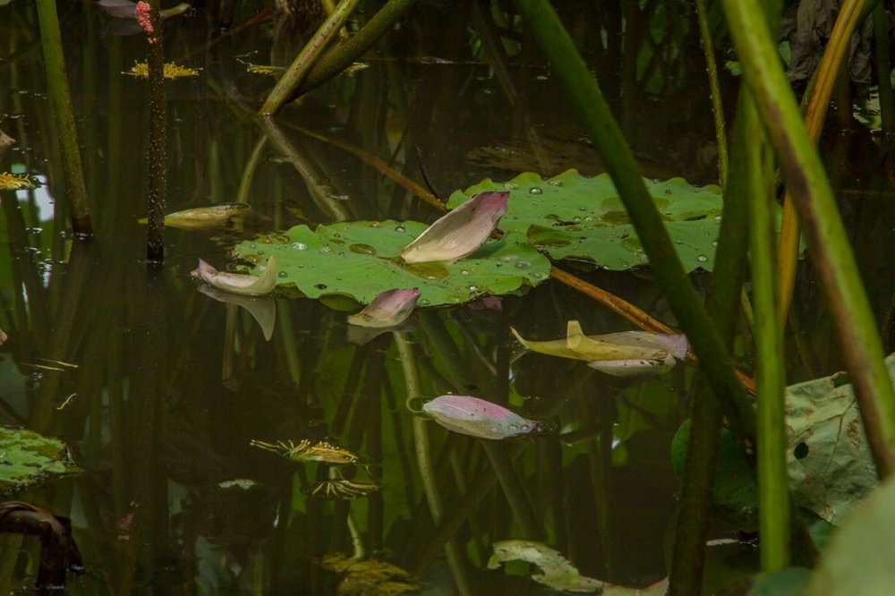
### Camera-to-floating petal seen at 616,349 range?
136.5 centimetres

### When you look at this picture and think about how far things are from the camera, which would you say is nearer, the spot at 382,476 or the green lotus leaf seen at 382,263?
the spot at 382,476

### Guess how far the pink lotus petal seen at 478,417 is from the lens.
123.1 centimetres

